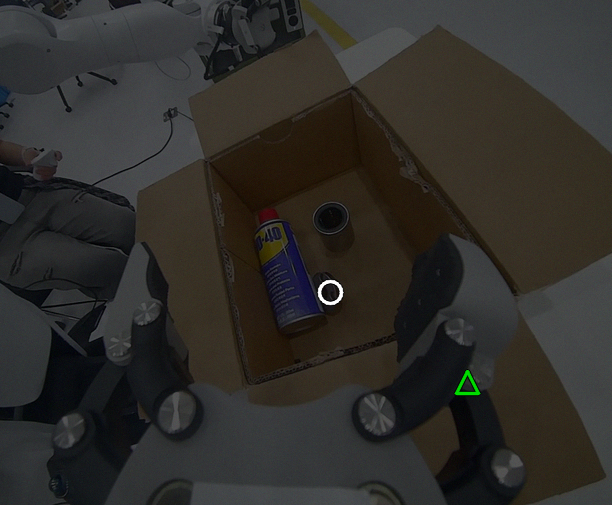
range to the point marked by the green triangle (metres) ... 0.076
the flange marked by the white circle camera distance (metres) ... 0.370
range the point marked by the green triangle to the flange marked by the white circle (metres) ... 0.295
